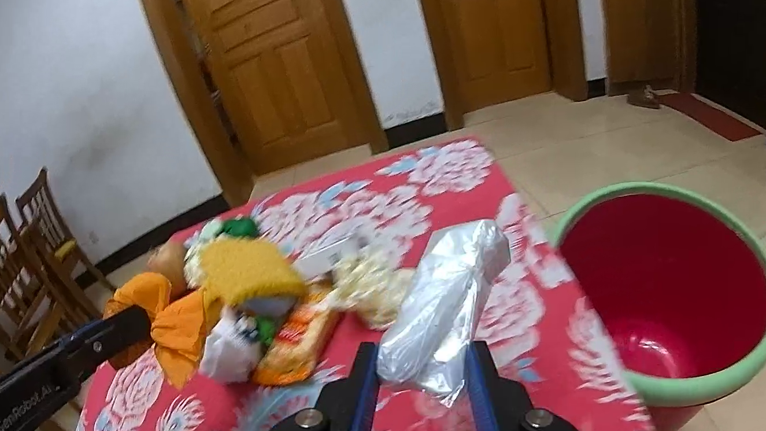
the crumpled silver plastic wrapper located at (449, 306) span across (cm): 2.8
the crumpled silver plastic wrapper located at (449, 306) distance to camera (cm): 12.2
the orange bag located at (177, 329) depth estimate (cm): 15.2
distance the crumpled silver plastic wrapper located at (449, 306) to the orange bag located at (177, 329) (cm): 14.2
